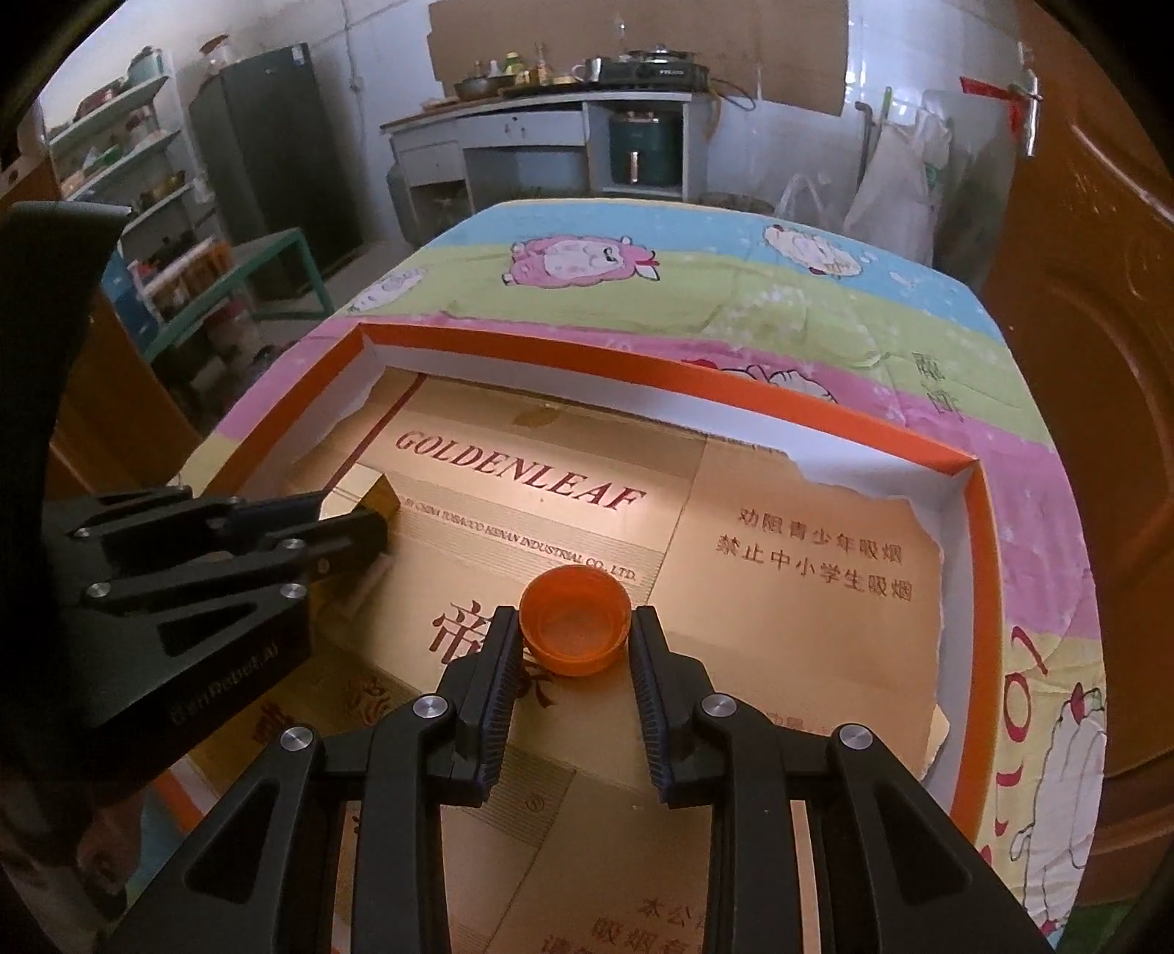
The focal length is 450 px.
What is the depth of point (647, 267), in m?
0.286
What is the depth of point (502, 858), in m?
0.096
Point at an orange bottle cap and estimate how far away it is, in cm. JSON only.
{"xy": [574, 624], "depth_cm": 12.2}
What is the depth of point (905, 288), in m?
0.272
